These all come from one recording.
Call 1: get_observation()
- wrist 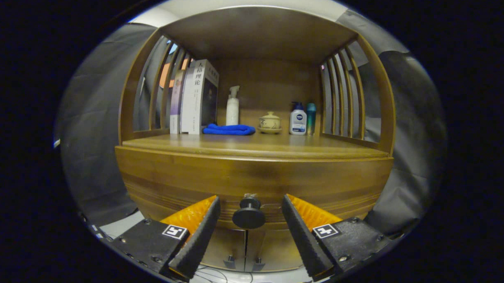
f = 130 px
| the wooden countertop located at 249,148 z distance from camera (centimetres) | 18 |
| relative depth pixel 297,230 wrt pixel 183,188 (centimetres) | -8 |
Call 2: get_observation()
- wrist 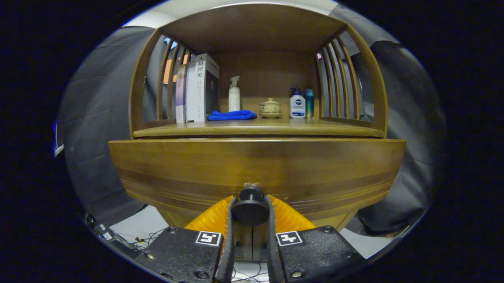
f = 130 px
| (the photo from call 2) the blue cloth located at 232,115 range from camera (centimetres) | 39 |
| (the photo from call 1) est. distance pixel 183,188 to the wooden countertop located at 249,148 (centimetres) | 11 |
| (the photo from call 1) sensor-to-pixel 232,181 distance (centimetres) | 15 |
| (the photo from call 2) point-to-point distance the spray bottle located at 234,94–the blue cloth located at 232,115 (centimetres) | 14 |
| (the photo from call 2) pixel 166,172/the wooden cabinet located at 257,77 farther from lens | wooden cabinet located at 257,77 |
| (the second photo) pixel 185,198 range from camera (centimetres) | 15 |
